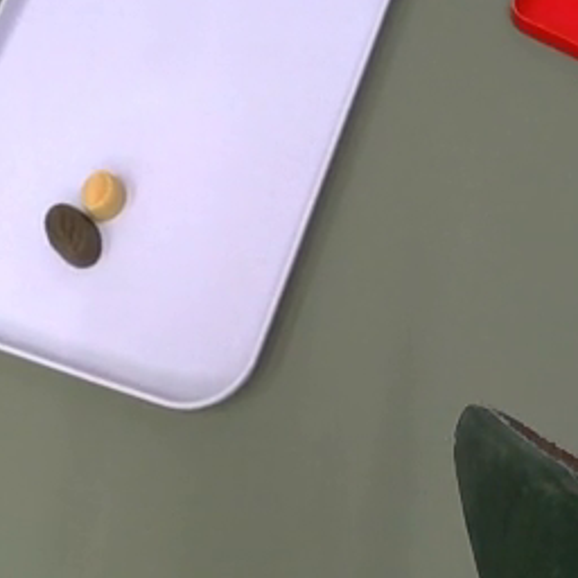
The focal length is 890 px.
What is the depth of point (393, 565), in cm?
37.5
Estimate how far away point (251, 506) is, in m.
0.398
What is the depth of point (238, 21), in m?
0.481
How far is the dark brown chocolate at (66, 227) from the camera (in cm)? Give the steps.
True span ≈ 3.5 cm
Opposite edges: (50, 211), (98, 259)
Span in the image = sqrt((98 - 50)^2 + (259 - 211)^2) = 68 px
Depth = focal length * true span / span in the image = 890 * 3.5 / 68 = 45.8 cm
